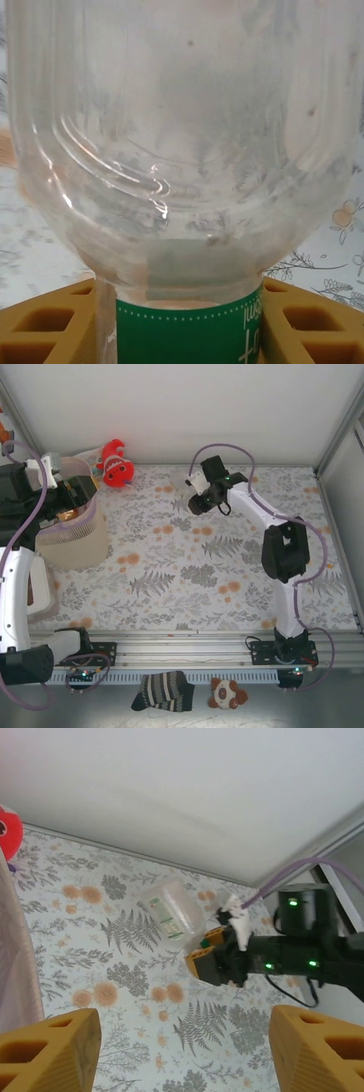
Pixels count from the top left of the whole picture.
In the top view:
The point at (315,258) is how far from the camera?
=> 208 mm
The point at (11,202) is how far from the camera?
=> 212 mm
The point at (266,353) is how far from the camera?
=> 66 mm
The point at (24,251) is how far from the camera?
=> 208 mm
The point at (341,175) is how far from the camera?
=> 210 mm
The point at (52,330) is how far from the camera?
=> 72 mm
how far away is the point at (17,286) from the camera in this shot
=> 206 mm
